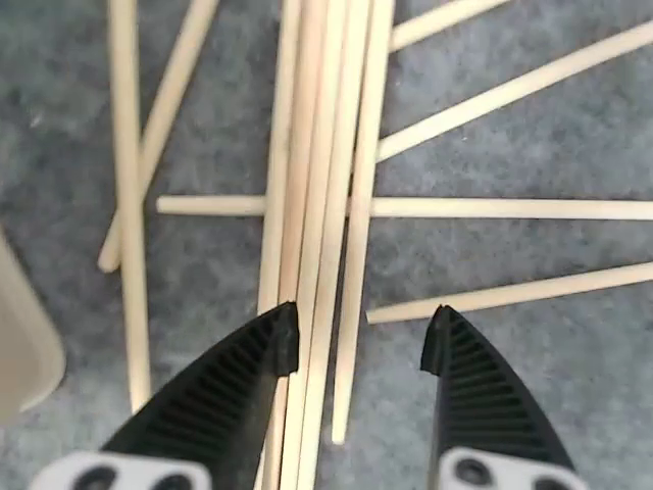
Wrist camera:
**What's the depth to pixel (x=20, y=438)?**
That's 0.150 m.

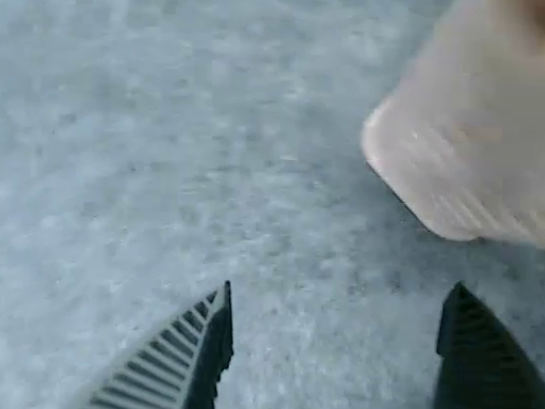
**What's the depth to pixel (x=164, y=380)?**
That's 0.089 m.

